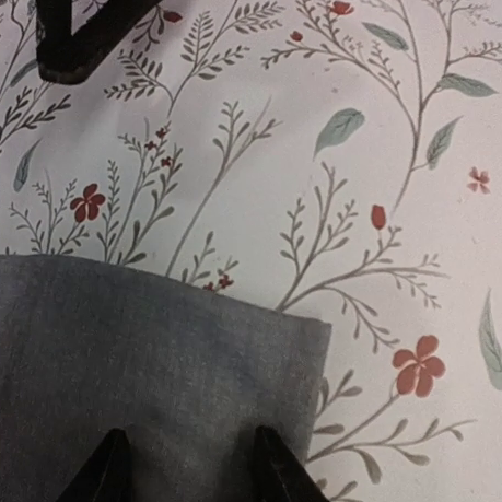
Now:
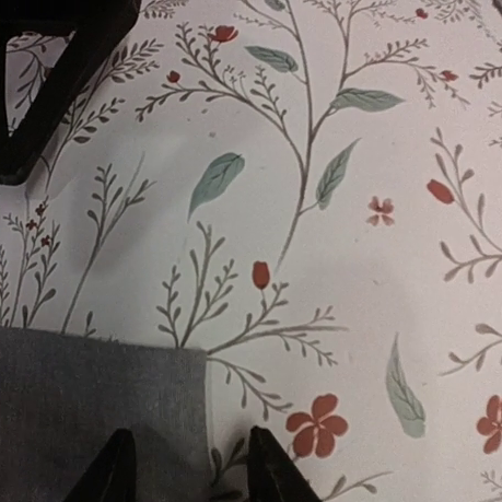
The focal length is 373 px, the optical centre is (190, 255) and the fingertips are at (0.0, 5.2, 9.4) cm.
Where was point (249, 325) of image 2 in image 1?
[366, 260]
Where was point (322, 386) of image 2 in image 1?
[426, 327]
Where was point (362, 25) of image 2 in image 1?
[461, 22]
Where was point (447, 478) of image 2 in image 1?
out of view
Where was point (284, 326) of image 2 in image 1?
[397, 266]
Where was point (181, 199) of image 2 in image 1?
[306, 140]
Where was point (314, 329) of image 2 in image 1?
[422, 273]
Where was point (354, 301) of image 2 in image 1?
[456, 253]
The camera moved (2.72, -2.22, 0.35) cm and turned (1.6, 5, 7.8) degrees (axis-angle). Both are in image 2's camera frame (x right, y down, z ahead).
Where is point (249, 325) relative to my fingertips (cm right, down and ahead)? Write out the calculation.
In image 1: (366, 260)
Lens distortion: too large to triangulate
Depth by eye ≈ 10.6 cm
Right of the camera = (x − centre x) × depth / focal length = (249 − 190) × 10.6 / 373 = 1.7 cm
Down from the camera = (y − centre y) × depth / focal length = (325 − 255) × 10.6 / 373 = 2.0 cm
Offset = (right, down, depth) − fingertips = (1.7, 2.0, 10.6) − (0.0, 5.2, 9.4) = (1.7, -3.2, 1.2) cm
Would closing now pinch that exact spot? no
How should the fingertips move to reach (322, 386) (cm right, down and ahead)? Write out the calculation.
In image 1: (426, 327)
Lens distortion: large, but it mostly cancels out here
Without the rotation = (426, 327) rotated by (-1.6, -5, -7.8) degrees = (391, 305)
Shift in y = 305 − 386 = -81 px
Pixels from centre = 305 − 255 = 50 px
Depth = (focal length × move down − pixels from centre × move ahead) / shift = (373 × (-2.22) − 50 × 0.35) / (-81) = (-828.06 − 17.5) / (-81) = -845.56 / (-81) = 10.4 cm
Right of the camera ≈ 4.0 cm
Down from the camera ≈ 4.0 cm
Offset = (right, down, depth) − fingertips = (4.0, 4.0, 10.4) − (0.0, 5.2, 9.4) = (4.0, -1.2, 1.0) cm
Would closing now pinch that exact spot? maybe
